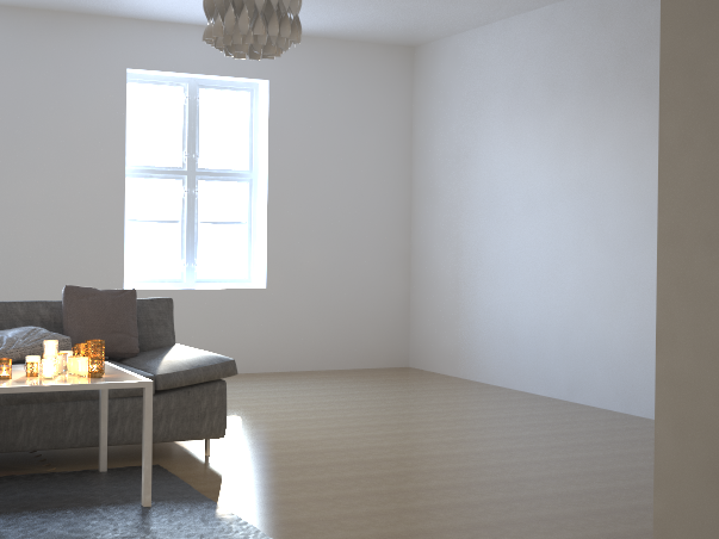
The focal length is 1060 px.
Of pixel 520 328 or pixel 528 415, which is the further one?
pixel 520 328

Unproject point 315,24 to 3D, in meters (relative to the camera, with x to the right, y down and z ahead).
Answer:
(-0.35, -1.93, 8.27)

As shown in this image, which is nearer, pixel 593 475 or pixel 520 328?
pixel 593 475

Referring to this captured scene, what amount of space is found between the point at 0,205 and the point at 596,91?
4.31 m

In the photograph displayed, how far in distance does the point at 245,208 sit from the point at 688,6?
302 inches

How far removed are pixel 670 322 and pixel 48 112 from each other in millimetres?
7115

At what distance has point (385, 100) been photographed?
914 centimetres

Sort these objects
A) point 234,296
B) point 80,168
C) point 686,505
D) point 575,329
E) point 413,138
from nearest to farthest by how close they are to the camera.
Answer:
point 686,505 < point 575,329 < point 80,168 < point 234,296 < point 413,138

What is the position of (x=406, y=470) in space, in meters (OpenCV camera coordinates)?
(0.22, 0.94, 5.03)

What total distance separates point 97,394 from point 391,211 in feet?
15.4

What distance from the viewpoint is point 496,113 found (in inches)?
323

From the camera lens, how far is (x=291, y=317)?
8.77m

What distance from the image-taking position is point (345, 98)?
8952 mm

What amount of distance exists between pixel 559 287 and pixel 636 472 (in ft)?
8.35

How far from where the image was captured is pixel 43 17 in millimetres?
7725

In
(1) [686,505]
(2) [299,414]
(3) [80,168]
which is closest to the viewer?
(1) [686,505]

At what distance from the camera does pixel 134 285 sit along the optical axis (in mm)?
8323

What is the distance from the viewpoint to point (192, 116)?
28.0 ft

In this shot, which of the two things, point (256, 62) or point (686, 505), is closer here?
point (686, 505)

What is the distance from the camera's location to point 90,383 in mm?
4054

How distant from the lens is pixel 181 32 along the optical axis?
8.24m

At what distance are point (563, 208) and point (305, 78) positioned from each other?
2538mm

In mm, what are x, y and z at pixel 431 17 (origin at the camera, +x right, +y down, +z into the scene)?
(538, -1909, 8025)
